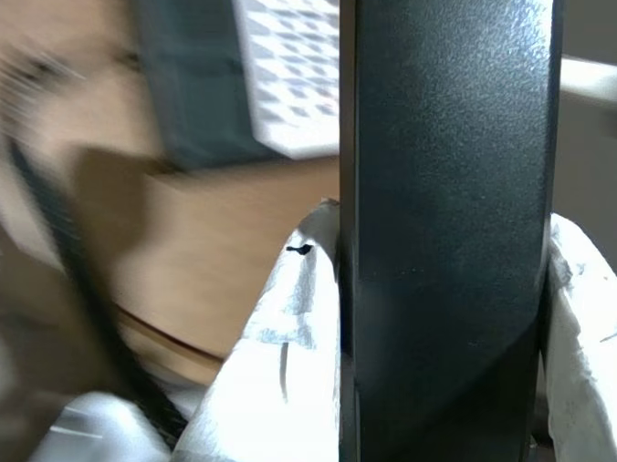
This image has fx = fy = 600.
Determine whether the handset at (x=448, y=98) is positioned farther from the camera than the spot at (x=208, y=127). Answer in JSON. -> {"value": false}
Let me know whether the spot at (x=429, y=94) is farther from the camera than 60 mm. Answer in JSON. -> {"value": true}
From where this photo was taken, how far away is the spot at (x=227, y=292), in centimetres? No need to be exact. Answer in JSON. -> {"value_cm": 41}
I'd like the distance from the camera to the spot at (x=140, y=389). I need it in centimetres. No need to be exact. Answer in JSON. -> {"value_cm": 38}
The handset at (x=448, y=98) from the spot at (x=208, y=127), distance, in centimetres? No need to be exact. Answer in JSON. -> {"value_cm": 29}
